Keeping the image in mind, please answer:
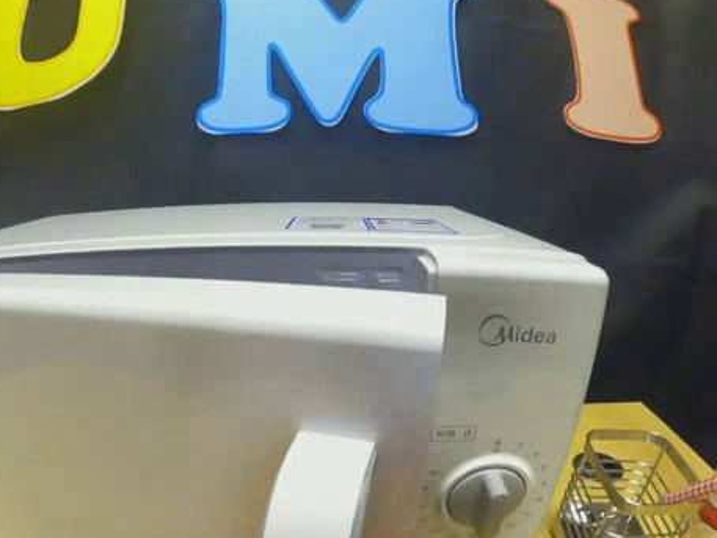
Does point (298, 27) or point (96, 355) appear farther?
point (298, 27)

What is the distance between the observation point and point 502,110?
61.8 centimetres

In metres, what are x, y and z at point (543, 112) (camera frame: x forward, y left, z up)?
(0.618, -0.241, 0.246)

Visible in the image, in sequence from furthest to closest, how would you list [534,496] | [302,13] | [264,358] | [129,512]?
[302,13]
[534,496]
[129,512]
[264,358]

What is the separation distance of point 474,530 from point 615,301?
1.712ft

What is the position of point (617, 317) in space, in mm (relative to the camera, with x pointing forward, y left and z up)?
(621, -344, -56)

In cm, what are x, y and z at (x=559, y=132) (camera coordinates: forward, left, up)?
(62.2, -26.2, 21.7)

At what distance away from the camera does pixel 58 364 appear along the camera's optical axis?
0.13 meters

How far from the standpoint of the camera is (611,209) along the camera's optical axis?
0.62 metres

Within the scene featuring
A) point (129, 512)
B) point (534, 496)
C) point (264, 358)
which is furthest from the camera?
point (534, 496)

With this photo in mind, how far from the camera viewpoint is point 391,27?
597mm

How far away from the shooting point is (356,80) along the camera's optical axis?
0.61m

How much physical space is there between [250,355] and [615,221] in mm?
636

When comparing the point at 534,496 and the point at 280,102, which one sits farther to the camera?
the point at 280,102

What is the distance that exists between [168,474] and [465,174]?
0.57m

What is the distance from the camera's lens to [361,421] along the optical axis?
0.374ft

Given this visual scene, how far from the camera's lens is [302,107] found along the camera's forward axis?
0.61 metres

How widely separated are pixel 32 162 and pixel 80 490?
0.62 m

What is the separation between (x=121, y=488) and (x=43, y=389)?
44mm

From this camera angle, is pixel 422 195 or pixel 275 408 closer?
pixel 275 408

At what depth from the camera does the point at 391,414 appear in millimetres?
113

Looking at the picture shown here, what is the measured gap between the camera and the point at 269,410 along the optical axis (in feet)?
0.38

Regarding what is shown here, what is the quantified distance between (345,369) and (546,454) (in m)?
0.13
